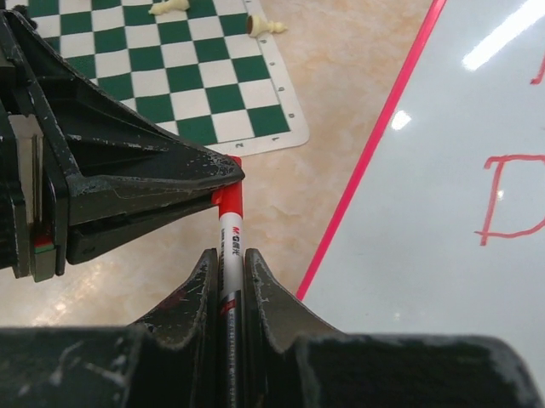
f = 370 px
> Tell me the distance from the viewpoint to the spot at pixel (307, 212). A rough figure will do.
34 cm from the camera.
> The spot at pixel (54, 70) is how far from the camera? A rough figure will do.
Approximately 14 cm.
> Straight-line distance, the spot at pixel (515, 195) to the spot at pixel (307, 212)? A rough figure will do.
That's roughly 17 cm.
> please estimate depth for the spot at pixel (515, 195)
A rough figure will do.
Roughly 20 cm.
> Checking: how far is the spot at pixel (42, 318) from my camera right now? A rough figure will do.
28 cm from the camera.
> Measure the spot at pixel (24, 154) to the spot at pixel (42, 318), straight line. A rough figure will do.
Around 24 cm, point to point.
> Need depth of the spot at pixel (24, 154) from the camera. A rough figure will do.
The depth is 10 cm.
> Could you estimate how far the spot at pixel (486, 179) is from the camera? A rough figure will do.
It's 20 cm away.
